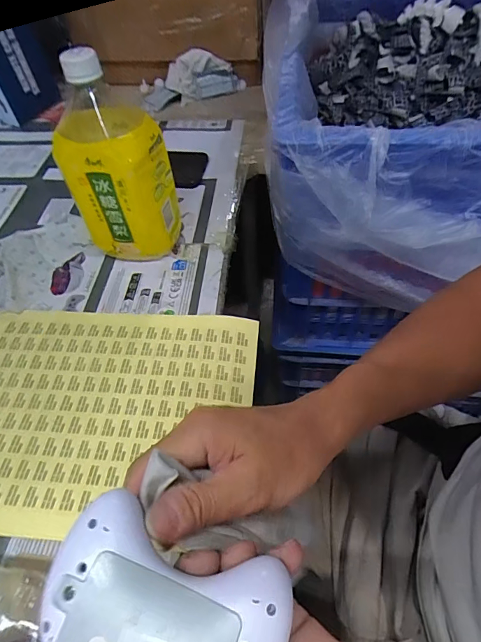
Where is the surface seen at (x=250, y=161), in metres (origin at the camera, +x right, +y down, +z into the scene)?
(0.015, -0.235, 0.595)

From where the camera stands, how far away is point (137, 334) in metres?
0.403

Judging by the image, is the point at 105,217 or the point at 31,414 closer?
the point at 31,414

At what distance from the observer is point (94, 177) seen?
1.260 ft

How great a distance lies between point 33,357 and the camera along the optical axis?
0.394 metres

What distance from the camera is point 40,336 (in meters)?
0.408

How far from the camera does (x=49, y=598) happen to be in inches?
7.04

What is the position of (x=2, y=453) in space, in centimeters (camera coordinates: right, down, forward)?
(-19.9, 11.1, 33.7)

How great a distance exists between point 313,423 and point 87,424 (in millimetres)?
201

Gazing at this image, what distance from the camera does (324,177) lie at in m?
0.445

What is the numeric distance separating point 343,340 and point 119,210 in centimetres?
49.9

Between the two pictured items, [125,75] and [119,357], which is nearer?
[119,357]

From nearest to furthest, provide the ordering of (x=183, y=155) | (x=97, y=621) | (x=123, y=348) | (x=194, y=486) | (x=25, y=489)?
(x=97, y=621) < (x=194, y=486) < (x=25, y=489) < (x=123, y=348) < (x=183, y=155)

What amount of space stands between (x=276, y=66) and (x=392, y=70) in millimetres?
497

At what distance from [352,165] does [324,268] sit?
171 mm

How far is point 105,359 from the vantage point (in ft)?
1.270

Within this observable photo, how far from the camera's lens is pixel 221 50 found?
0.779m

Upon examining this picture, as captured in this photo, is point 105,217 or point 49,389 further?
point 105,217

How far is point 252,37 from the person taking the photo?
69.3 centimetres

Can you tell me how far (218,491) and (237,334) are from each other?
0.192 metres

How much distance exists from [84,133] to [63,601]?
1.284 ft

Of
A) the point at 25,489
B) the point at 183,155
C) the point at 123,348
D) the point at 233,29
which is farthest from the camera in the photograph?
the point at 233,29

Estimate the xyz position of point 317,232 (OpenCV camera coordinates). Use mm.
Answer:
(98, -113, 516)
